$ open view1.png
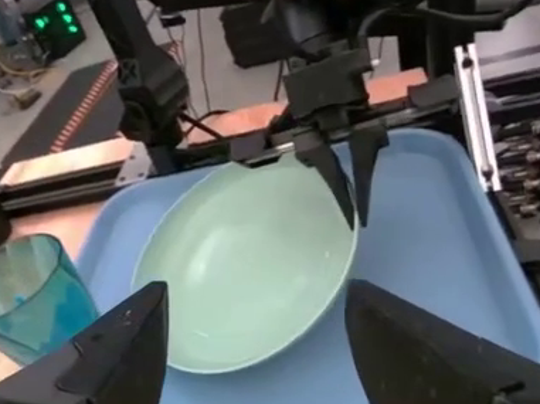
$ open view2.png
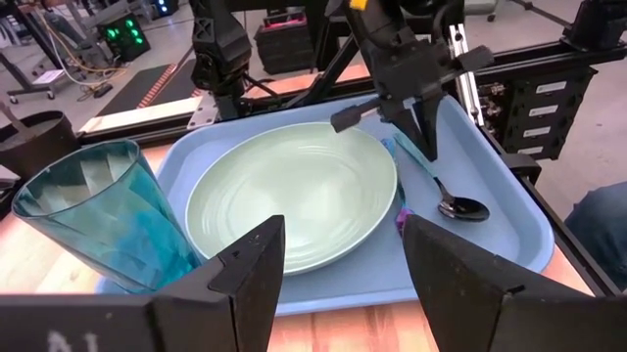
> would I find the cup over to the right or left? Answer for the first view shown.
left
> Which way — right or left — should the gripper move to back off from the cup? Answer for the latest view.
right
